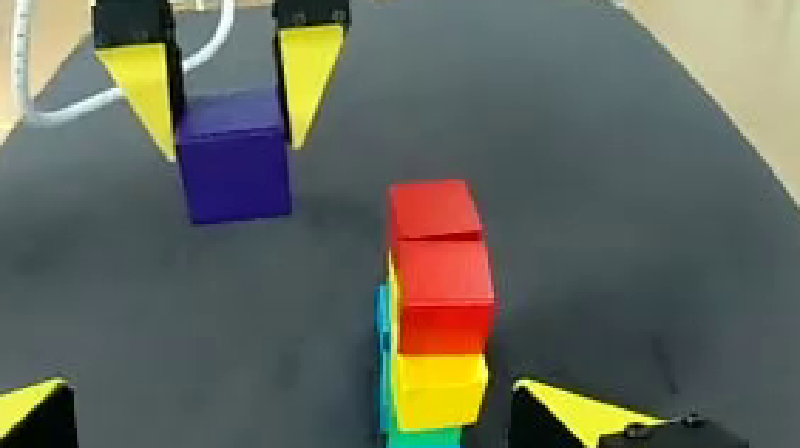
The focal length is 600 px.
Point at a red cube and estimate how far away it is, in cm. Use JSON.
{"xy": [443, 273], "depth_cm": 19.6}
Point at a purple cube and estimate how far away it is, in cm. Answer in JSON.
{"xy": [228, 137], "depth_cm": 16.6}
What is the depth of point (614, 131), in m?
0.455
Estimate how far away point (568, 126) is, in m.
0.467
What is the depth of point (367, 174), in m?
0.434
